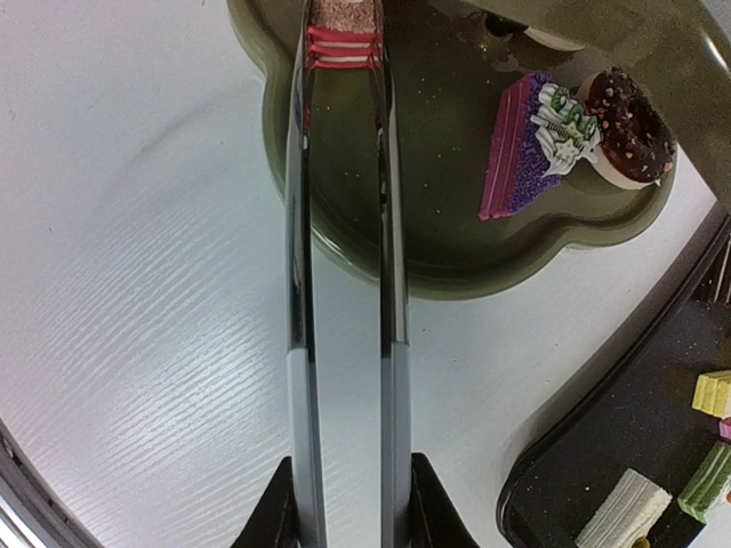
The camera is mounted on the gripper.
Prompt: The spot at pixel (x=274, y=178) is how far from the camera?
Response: Close to 0.166 meters.

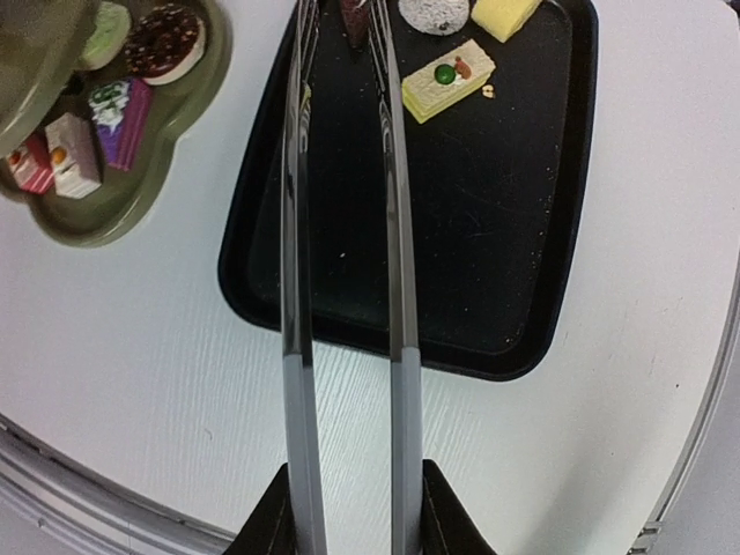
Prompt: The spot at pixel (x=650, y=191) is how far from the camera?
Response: Close to 0.277 meters.

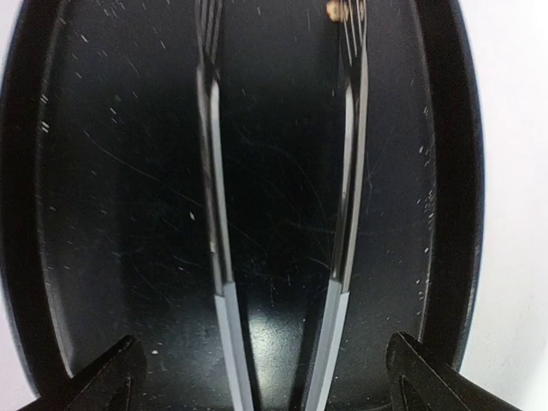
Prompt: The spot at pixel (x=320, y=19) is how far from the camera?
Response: Close to 0.128 meters.

